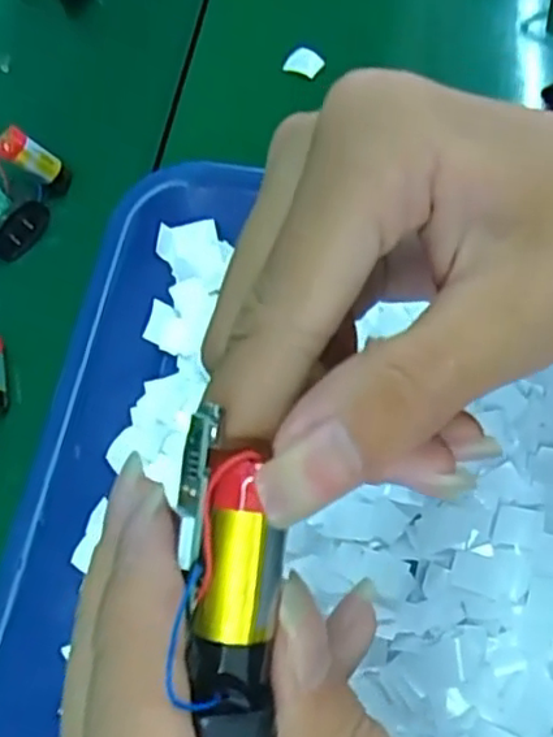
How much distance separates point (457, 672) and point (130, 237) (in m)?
0.231

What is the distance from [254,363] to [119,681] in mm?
53

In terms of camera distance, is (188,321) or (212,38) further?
(212,38)

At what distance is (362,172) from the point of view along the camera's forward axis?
0.426 ft

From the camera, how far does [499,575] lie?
292 mm

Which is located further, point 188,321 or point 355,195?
point 188,321

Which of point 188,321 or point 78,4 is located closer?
point 188,321

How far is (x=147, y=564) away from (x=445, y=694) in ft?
0.656

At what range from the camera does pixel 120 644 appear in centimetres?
10.9

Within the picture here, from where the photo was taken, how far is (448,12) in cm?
49.3

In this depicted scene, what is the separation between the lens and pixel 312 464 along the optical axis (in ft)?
0.399

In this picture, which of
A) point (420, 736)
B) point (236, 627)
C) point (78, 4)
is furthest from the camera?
point (78, 4)

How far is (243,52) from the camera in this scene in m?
0.504

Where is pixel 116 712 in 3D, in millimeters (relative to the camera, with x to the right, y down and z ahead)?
(-21, 46, 103)

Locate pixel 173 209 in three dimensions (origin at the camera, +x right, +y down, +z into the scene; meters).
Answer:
(-0.047, -0.074, 0.353)

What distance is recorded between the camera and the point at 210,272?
1.177ft

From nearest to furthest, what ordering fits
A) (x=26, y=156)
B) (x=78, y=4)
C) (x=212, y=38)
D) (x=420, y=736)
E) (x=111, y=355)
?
(x=420, y=736) → (x=111, y=355) → (x=26, y=156) → (x=78, y=4) → (x=212, y=38)

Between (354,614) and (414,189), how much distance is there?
9.0cm

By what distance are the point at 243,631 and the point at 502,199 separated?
8.9cm

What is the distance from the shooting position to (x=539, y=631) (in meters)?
0.288

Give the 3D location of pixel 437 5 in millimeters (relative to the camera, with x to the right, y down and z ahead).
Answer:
(108, -243, 490)

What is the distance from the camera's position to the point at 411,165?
13.0cm
